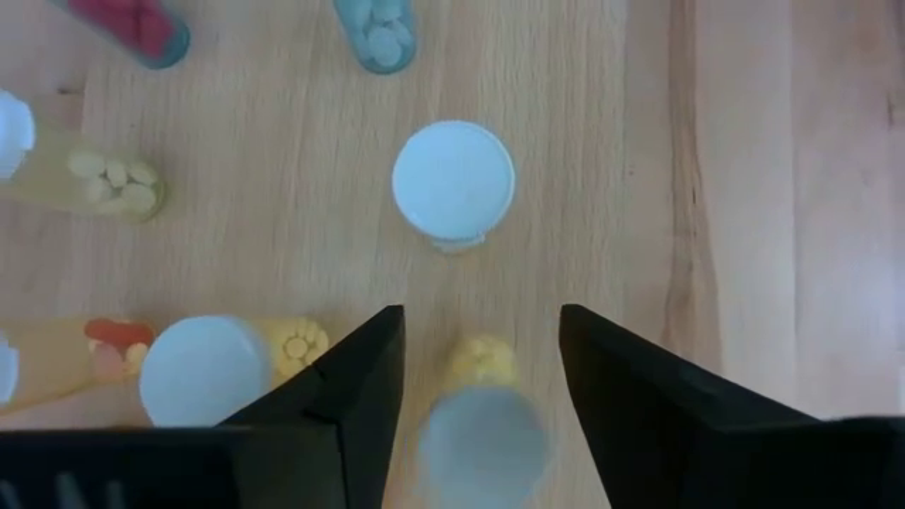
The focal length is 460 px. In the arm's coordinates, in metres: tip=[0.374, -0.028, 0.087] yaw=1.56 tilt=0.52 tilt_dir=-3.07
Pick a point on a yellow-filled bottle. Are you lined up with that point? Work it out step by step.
Yellow-filled bottle: pixel (481, 423)
Where the gripper would land: (487, 328)
Error right in the picture ≈ -0.004 m
Error up in the picture ≈ -0.018 m
Picture right, in the arm's axes = (cos(yaw), sin(yaw)) = (cos(1.56), sin(1.56)) = (0.011, 1.000)
Picture up, in the arm's axes = (-sin(yaw), cos(yaw)) = (-1.000, 0.011)
Move = error right × picture right + error up × picture up = -0.004 × (0.011, 1.000) + (-0.018) × (-1.000, 0.011) = (0.018, -0.004) m
New position = tip + move = (0.374, -0.028) + (0.018, -0.004) = (0.392, -0.032) m
Length of the move = √(0.018² + (-0.004)²) = 0.018 m
Lined up (within 0.02 m)? 0.018 < 0.02, so yes
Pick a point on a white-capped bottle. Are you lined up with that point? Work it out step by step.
White-capped bottle: pixel (453, 180)
Where the gripper would land: (487, 328)
Error right in the picture ≈ -0.009 m
Error up in the picture ≈ 0.031 m
Picture right, in the arm's axes = (cos(yaw), sin(yaw)) = (cos(1.56), sin(1.56)) = (0.011, 1.000)
Picture up, in the arm's axes = (-sin(yaw), cos(yaw)) = (-1.000, 0.011)
Move = error right × picture right + error up × picture up = -0.009 × (0.011, 1.000) + 0.031 × (-1.000, 0.011) = (-0.031, -0.009) m
New position = tip + move = (0.374, -0.028) + (-0.031, -0.009) = (0.343, -0.037) m
Length of the move = √((-0.031)² + (-0.009)²) = 0.032 m
Lined up (within 0.02 m)? 0.032 ≥ 0.02, so no
